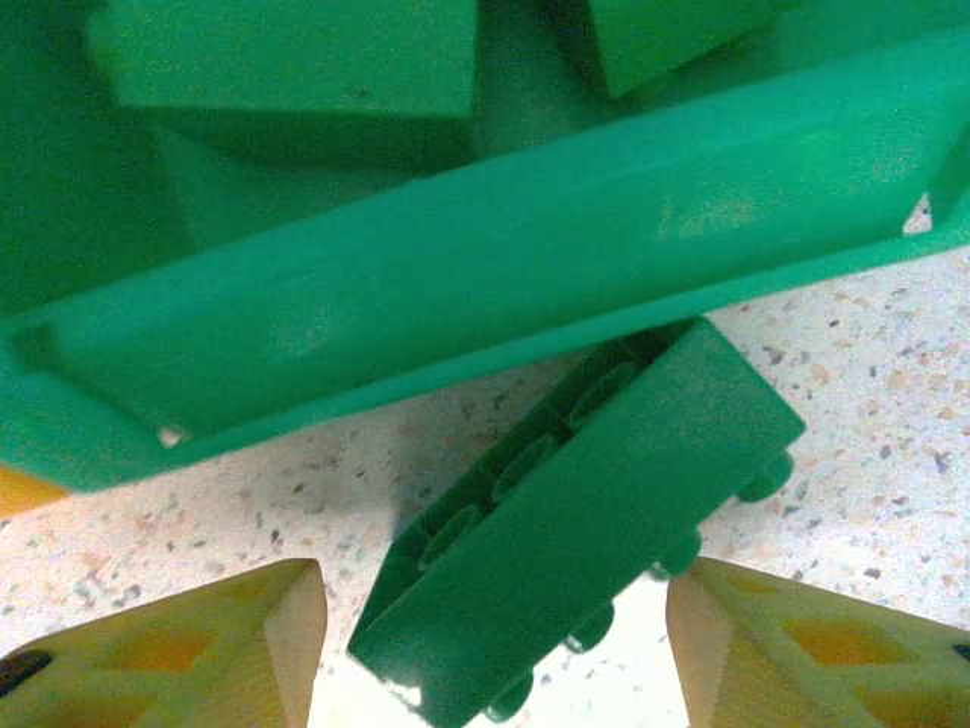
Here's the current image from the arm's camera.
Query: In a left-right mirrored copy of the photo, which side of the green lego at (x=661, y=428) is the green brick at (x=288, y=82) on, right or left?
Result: right
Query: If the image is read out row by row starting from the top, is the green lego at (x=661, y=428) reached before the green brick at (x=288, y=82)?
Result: no
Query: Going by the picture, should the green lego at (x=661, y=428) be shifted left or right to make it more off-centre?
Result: right
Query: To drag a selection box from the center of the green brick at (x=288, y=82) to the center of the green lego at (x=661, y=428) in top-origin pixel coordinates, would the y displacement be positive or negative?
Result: positive
